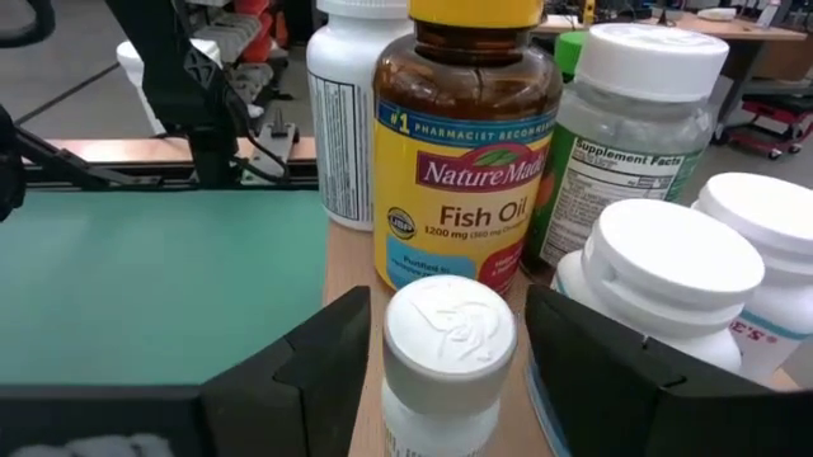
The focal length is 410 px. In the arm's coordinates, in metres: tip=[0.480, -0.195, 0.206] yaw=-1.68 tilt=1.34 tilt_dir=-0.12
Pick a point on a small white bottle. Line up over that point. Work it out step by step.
Small white bottle: at (449, 349)
Going straight down, the gripper lands at: (447, 299)
Gap right in the image ≈ -0.002 m
Gap up in the image ≈ -0.019 m
Image right, in the arm's axes = (cos(yaw), sin(yaw)) = (cos(-1.68), sin(-1.68)) = (-0.109, -0.994)
Image up, in the arm's axes = (-sin(yaw), cos(yaw)) = (0.994, -0.109)
Move = gap right × image right + gap up × image up = -0.002 × (-0.109, -0.994) + (-0.019) × (0.994, -0.109) = (-0.019, 0.004) m
Target = tip + move = (0.480, -0.195) + (-0.019, 0.004) = (0.461, -0.191) m
Distance to move = √((-0.019)² + 0.004²) = 0.019 m
Lined up already (within 0.02 m)? 0.019 < 0.02, so yes
